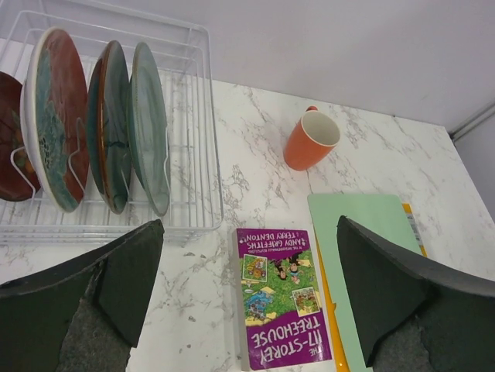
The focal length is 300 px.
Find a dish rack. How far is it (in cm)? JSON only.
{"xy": [179, 44], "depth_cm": 58.1}
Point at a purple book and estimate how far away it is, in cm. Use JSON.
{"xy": [284, 321], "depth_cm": 43.0}
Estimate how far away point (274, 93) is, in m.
0.709
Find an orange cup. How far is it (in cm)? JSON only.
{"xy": [323, 133], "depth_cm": 57.6}
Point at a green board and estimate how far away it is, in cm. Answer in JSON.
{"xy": [380, 213], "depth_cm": 61.2}
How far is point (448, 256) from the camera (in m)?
0.638
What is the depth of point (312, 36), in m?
0.597
